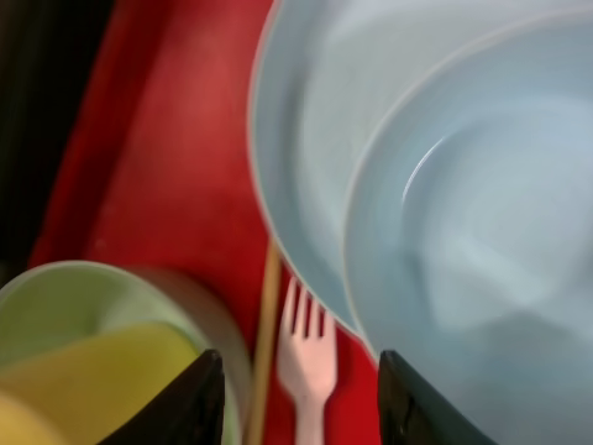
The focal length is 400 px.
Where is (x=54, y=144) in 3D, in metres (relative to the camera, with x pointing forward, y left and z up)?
(0.183, 0.110, 0.036)

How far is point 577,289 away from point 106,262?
20.2cm

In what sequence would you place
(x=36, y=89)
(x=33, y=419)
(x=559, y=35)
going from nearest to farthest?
(x=33, y=419)
(x=559, y=35)
(x=36, y=89)

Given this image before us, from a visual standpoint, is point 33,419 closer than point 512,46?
Yes

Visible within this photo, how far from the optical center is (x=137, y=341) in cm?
15.9

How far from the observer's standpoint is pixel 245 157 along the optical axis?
0.568 feet

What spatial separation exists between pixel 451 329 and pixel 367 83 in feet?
0.328

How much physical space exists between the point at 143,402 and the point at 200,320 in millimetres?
33

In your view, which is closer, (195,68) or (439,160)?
(439,160)

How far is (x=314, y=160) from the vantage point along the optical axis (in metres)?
0.160

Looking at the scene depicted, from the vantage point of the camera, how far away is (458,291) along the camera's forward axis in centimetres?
15.4

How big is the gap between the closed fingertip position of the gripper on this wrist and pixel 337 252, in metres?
0.073

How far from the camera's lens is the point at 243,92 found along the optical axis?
0.170 metres

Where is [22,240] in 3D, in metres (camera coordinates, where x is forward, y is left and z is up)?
(0.199, 0.136, -0.009)

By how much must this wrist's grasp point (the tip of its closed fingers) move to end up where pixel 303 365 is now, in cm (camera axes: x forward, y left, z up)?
(7.6, -0.2, -2.6)

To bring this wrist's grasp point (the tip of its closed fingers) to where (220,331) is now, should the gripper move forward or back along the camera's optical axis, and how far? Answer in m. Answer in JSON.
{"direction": "forward", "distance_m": 0.068}

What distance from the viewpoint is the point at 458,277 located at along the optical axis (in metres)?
0.154

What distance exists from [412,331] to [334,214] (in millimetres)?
55

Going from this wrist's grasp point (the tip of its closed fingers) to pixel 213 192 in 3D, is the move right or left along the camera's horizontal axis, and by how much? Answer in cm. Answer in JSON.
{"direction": "left", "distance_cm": 3.8}

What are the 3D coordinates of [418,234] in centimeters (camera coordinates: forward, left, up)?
(15.5, -4.7, -0.5)

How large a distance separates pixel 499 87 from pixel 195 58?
12.2 cm

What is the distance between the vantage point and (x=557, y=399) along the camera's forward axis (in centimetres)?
13.7

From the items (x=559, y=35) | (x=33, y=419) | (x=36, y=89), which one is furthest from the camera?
(x=36, y=89)

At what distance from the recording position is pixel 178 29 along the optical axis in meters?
0.173

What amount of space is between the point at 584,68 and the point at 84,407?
0.191 meters

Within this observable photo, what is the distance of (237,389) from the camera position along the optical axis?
0.514ft

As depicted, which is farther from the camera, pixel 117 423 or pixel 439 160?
pixel 439 160
